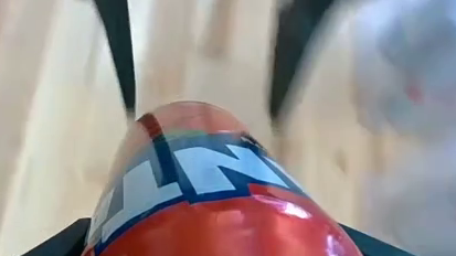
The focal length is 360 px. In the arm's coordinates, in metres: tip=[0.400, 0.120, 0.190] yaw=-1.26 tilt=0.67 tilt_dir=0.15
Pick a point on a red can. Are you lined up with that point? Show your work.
Red can: pixel (224, 255)
Spot straight below the gripper: (210, 239)
Gap right in the image ≈ -0.008 m, ignoring height (the point only appears right of the landing spot because of the viewpoint)
Gap up in the image ≈ -0.009 m
Image right, in the arm's axes = (cos(yaw), sin(yaw)) = (cos(-1.26), sin(-1.26)) = (0.306, -0.952)
Image up, in the arm's axes = (-sin(yaw), cos(yaw)) = (0.952, 0.306)
Move = gap right × image right + gap up × image up = -0.008 × (0.306, -0.952) + (-0.009) × (0.952, 0.306) = (-0.011, 0.005) m
New position = tip + move = (0.400, 0.120) + (-0.011, 0.005) = (0.389, 0.125) m
Length of the move = √((-0.011)² + 0.005²) = 0.012 m
Lined up (within 0.02 m)? 0.012 < 0.02, so yes
